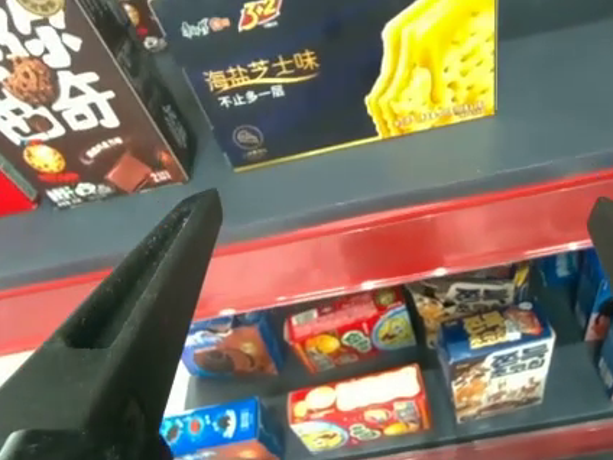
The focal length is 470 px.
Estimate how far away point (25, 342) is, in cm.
28.6
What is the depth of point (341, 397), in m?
0.532
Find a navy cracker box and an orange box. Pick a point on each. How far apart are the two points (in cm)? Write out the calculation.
Navy cracker box: at (336, 60), depth ≈ 24.4 cm
Orange box: at (346, 412), depth ≈ 52.5 cm
Offset in the image plane ≈ 28.7 cm
Depth offset = 52.5 - 24.4 = 28.1 cm
Total distance = √(offset in the image plane² + depth offset²) = √(28.7² + 28.1²) = 40.2 cm
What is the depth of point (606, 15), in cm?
32.8
